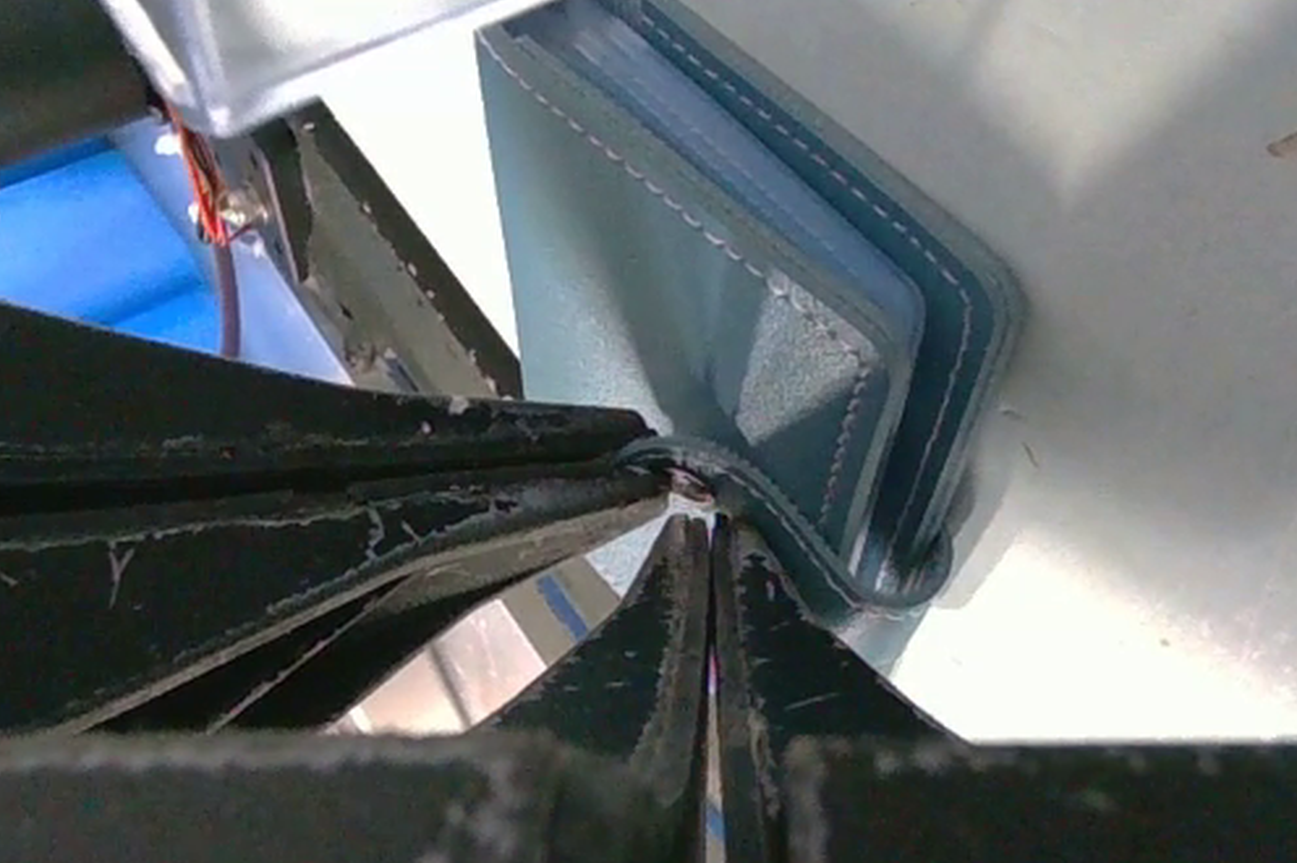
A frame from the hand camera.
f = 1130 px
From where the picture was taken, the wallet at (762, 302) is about 11.1 centimetres away.
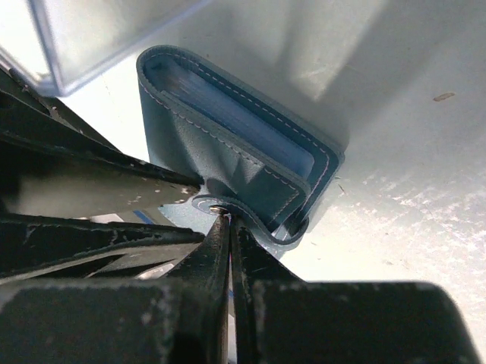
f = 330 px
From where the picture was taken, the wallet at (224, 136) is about 10.8 centimetres away.
